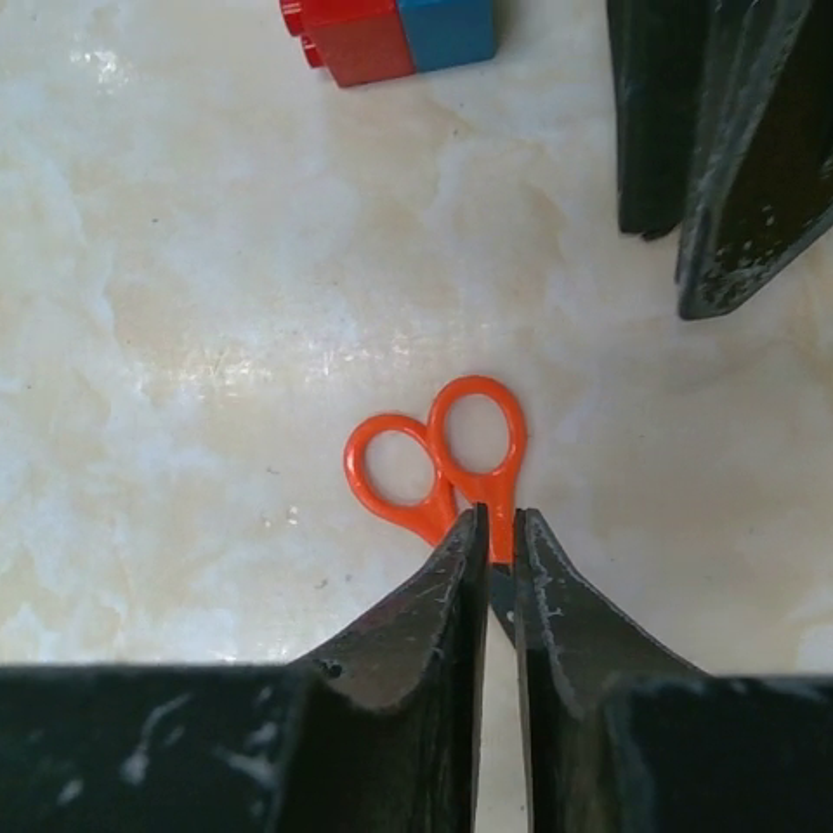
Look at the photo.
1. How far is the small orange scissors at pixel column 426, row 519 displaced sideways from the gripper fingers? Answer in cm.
left 2.0 centimetres
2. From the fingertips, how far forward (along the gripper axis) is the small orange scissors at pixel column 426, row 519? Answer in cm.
~2.1 centimetres
